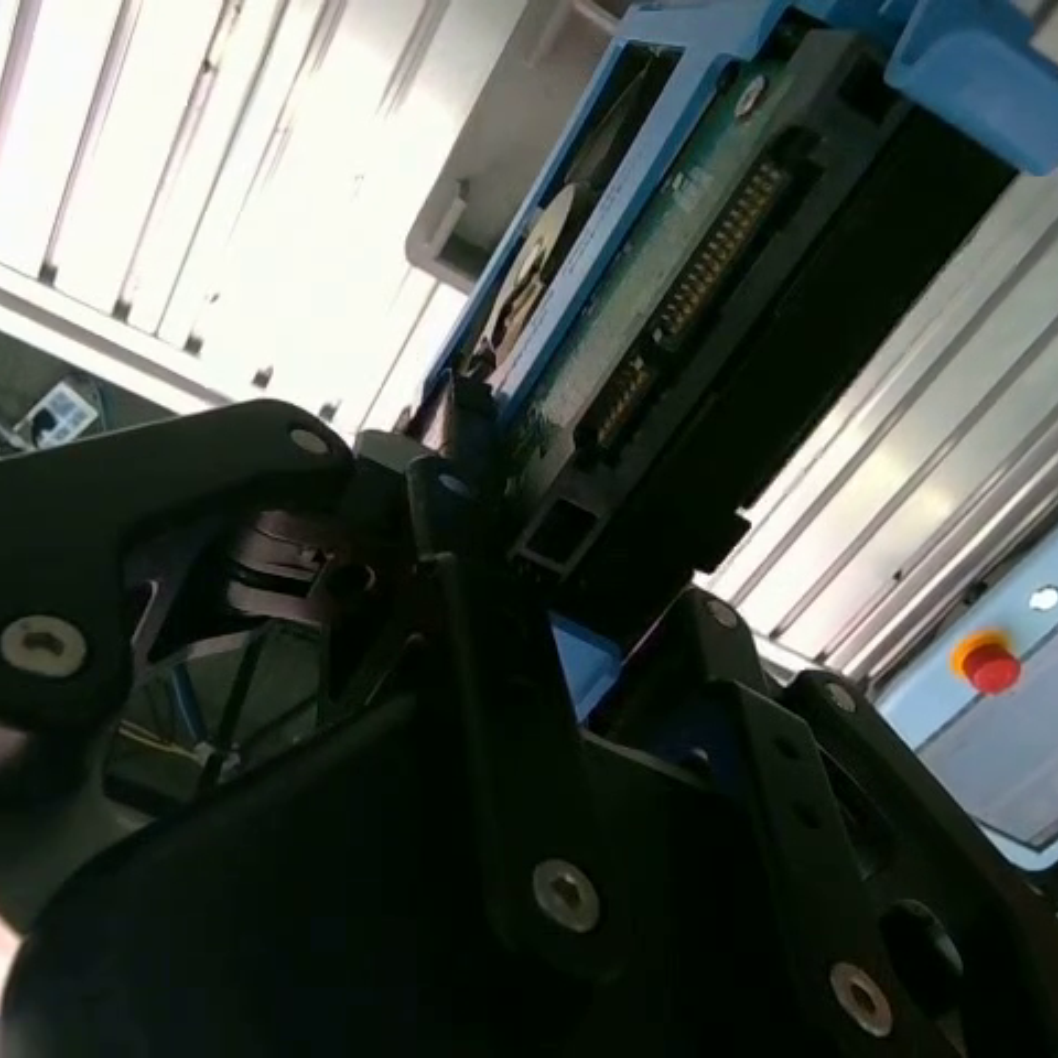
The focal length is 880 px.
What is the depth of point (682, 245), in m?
0.11
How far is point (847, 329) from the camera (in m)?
0.10
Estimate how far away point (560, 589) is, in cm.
11.7
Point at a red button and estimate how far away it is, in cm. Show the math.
Position in the image: (988, 666)
Opposite edges: (973, 649), (1010, 686)
Apparent size = sqrt((1010 - 973)^2 + (686 - 649)^2) = 52 px
Actual size: about 3.0 cm
Distance from the camera = focal length * actual size / apparent size = 880 * 3.0 / 52 = 50.8 cm
